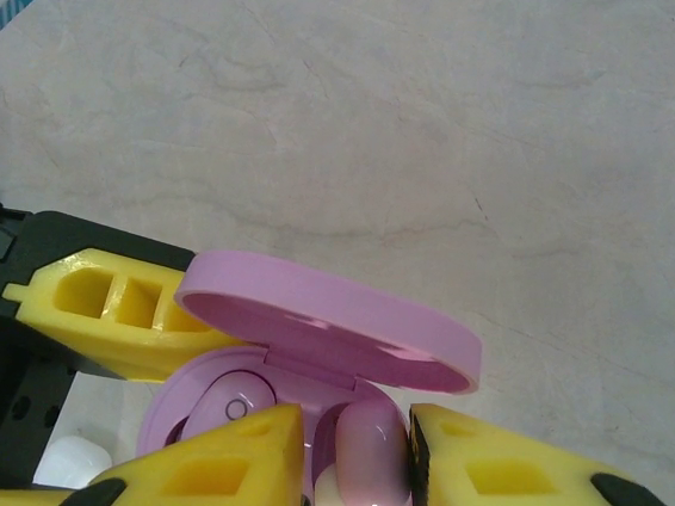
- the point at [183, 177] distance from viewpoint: 372 millimetres
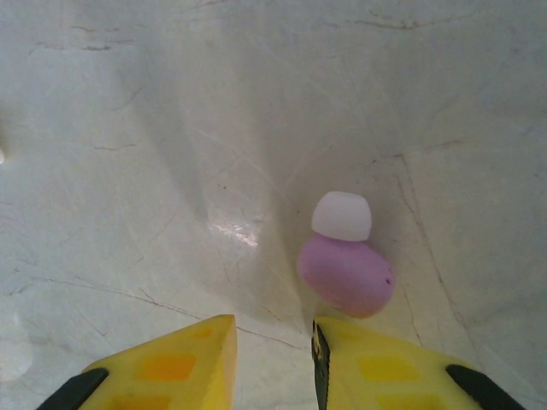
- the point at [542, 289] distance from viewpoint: 67 millimetres
